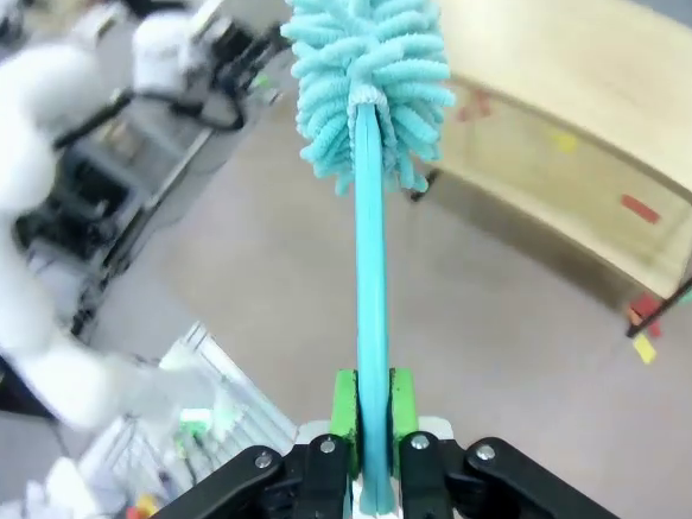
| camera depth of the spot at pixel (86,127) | 53.2 cm |
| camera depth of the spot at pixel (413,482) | 8.8 cm |
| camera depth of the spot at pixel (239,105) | 67.0 cm |
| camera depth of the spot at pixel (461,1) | 36.4 cm |
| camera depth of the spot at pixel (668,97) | 26.0 cm |
